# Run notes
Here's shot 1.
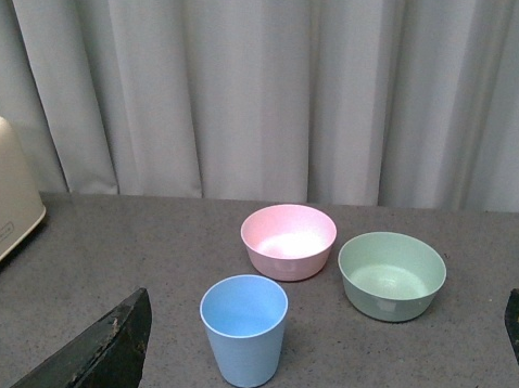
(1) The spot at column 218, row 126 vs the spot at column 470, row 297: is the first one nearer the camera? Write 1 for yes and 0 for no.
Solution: 0
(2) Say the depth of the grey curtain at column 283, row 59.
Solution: 57.3 cm
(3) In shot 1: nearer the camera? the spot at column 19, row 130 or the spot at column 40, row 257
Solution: the spot at column 40, row 257
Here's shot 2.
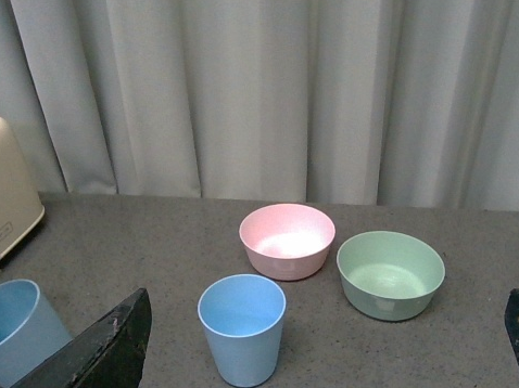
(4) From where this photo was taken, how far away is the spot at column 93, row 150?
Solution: 68.5 cm
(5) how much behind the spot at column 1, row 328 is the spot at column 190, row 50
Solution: 21.2 cm
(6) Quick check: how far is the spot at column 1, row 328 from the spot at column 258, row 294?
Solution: 22.8 cm
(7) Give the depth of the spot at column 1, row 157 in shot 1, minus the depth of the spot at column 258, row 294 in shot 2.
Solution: 14.7 cm
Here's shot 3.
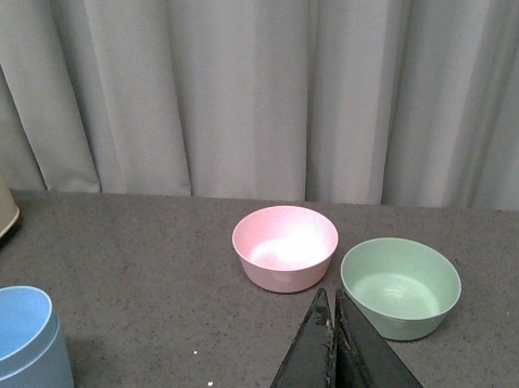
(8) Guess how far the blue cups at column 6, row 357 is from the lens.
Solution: 29.6 cm
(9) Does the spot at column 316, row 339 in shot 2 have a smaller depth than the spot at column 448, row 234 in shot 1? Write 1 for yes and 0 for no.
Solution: 1
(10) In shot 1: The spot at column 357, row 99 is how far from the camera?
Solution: 59.9 cm
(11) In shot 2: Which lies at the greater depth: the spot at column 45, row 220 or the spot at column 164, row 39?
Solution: the spot at column 45, row 220
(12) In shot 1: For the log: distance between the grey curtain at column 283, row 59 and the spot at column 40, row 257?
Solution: 41.6 cm
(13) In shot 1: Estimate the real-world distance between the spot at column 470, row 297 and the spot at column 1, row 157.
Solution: 59.8 cm
